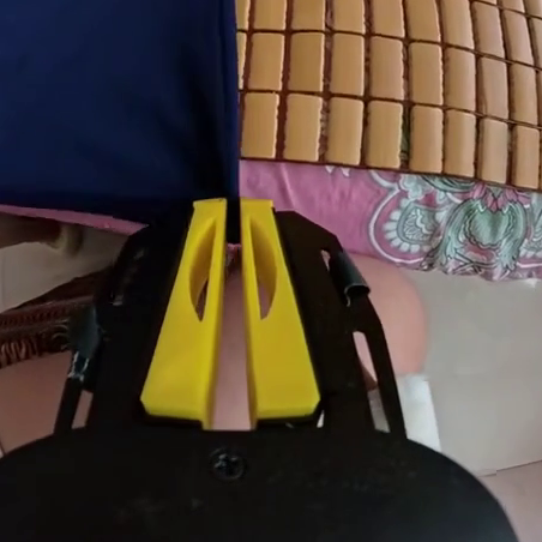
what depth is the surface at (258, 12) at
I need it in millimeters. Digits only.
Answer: 170
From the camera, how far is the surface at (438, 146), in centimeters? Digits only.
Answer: 18.0
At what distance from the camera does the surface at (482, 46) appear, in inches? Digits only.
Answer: 6.4
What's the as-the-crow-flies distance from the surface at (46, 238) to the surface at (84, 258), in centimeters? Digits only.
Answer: 11.6
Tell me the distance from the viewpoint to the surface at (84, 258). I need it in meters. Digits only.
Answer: 0.782
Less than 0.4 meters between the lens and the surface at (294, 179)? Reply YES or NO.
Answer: YES
